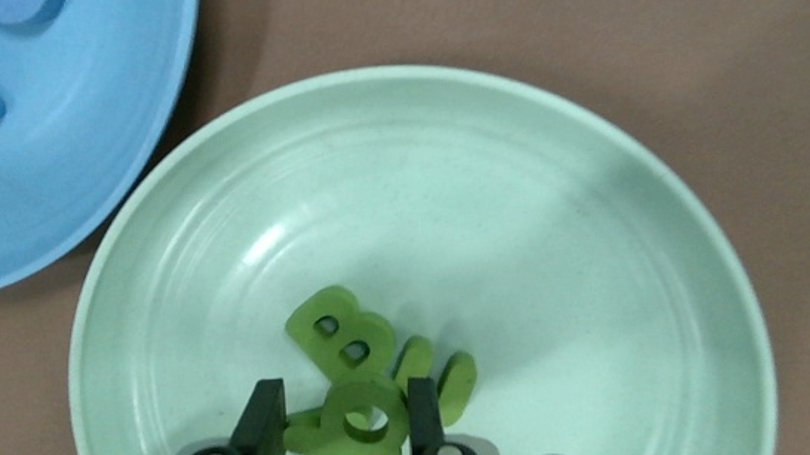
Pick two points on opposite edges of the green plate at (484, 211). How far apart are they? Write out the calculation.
Real size ≈ 18.1 cm
Edges: (99, 247), (766, 334)
Size in pixels = √((766 - 99)² + (334 - 247)²) = 673 px
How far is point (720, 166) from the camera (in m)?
0.170
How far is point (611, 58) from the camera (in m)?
0.168
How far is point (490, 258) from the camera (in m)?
0.176
